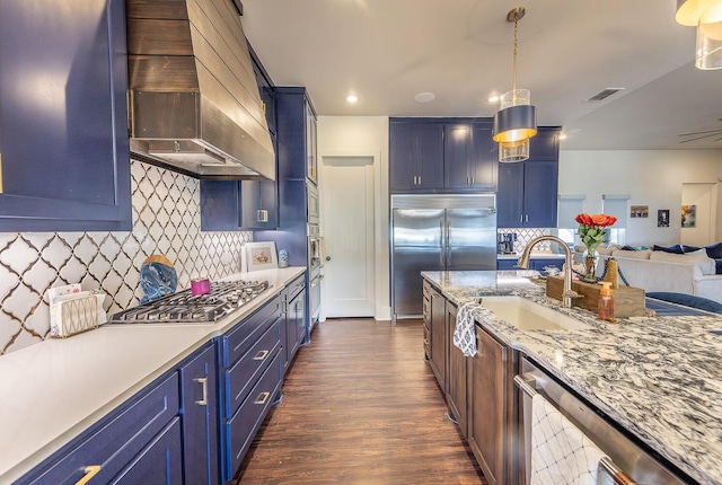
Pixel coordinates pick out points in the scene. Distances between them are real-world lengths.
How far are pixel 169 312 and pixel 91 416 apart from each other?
2.50 feet

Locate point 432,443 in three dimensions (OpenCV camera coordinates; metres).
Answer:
(0.45, 1.27, 1.75)

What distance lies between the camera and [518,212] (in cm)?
442

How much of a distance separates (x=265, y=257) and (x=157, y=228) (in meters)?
1.34

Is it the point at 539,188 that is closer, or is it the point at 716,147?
the point at 539,188

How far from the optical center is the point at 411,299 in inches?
159

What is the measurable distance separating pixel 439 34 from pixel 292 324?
9.24 feet

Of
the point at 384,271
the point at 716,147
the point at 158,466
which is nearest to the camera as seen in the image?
the point at 158,466

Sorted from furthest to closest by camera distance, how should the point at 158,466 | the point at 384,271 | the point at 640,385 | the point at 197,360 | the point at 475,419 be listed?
1. the point at 384,271
2. the point at 475,419
3. the point at 197,360
4. the point at 158,466
5. the point at 640,385

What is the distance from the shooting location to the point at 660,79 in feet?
10.4

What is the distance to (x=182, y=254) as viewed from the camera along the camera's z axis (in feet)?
6.68

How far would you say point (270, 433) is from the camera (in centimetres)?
185

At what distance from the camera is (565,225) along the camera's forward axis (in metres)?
6.60

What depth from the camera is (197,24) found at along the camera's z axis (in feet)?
4.64

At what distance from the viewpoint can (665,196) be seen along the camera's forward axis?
669cm

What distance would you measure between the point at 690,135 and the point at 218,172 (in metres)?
8.59

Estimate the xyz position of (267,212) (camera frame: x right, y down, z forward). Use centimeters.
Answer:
(-95, -31, 286)

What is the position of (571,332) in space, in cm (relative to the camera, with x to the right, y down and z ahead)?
(85, 36, 113)

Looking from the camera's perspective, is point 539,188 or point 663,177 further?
point 663,177

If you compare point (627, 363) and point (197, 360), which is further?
point (197, 360)

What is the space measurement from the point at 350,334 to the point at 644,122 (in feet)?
19.8

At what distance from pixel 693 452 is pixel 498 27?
2759 mm

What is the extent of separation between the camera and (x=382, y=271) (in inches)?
163
